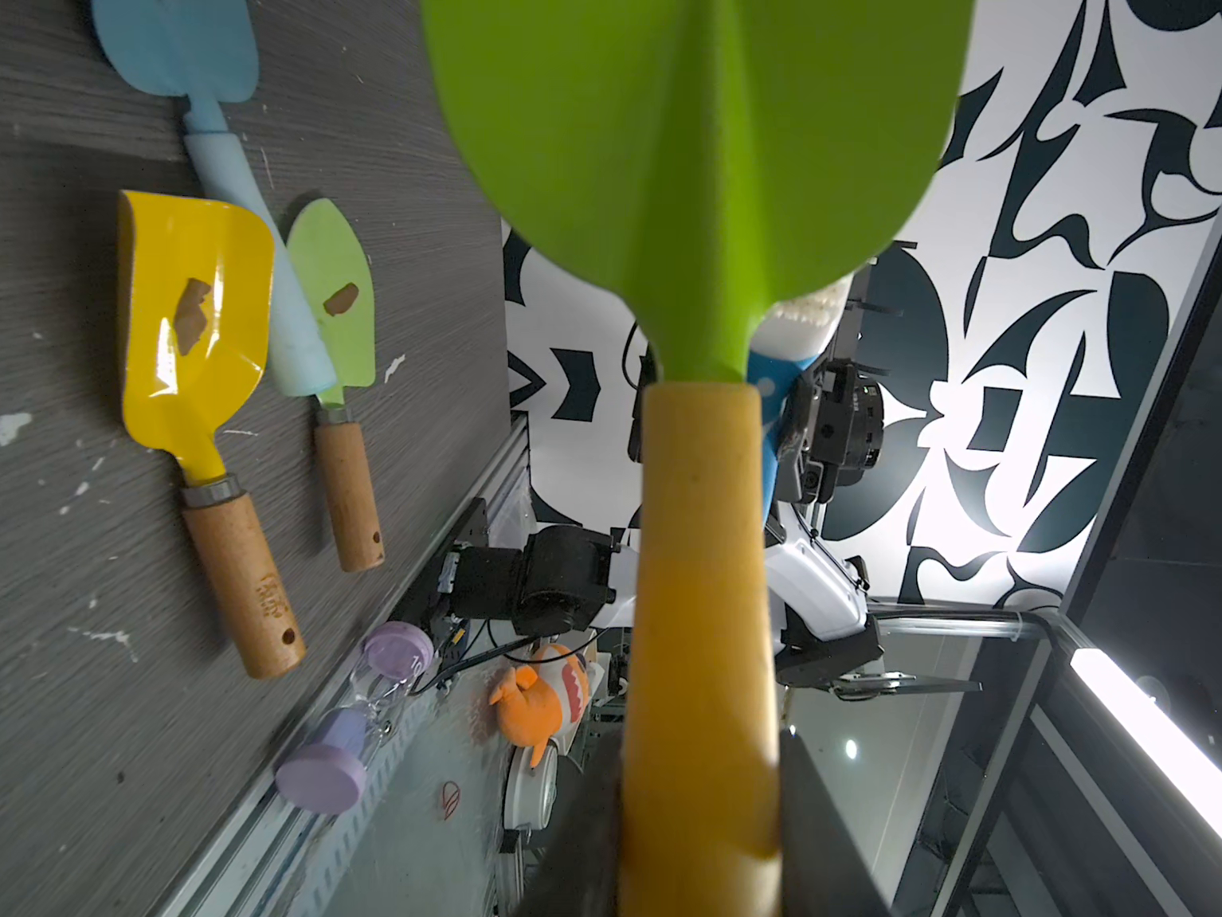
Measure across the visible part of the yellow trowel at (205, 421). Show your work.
Actual size ≈ 15.5 cm
Opposite edges: (188, 198), (220, 610)
Size in pixels = √((220 - 188)² + (610 - 198)²) = 413 px
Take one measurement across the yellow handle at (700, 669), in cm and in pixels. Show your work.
Actual size ≈ 1.7 cm
Opposite edges: (630, 669), (773, 669)
Size in pixels = 773 - 630 = 143 px
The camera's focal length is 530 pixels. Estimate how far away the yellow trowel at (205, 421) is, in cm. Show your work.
Depth = focal length · actual size / size in pixels = 530 · 15.5 / 413 = 19.9 cm
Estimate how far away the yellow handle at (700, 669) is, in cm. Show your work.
Depth = focal length · actual size / size in pixels = 530 · 1.7 / 143 = 6.3 cm
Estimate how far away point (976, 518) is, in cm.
86.0
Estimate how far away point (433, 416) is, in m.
0.470
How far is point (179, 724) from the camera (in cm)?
22.8
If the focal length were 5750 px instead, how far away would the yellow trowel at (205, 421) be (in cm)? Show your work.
Depth = focal length · actual size / size in pixels = 5750 · 15.5 / 413 = 215.8 cm
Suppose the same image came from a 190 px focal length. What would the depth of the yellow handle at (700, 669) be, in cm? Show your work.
Depth = focal length · actual size / size in pixels = 190 · 1.7 / 143 = 2.3 cm
